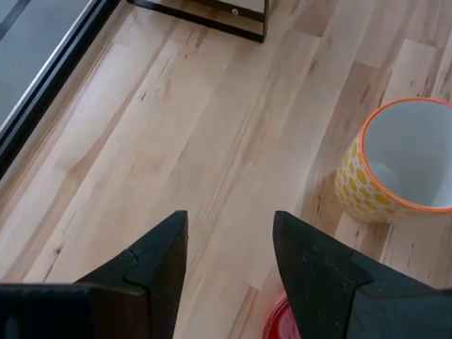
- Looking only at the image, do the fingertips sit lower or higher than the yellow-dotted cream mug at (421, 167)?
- lower
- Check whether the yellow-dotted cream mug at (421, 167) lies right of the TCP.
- yes
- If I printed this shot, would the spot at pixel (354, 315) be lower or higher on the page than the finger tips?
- lower
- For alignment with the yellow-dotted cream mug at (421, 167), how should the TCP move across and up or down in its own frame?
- 176 mm to the right; 30 mm down
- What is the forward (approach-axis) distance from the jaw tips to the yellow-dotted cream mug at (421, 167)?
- 154 mm
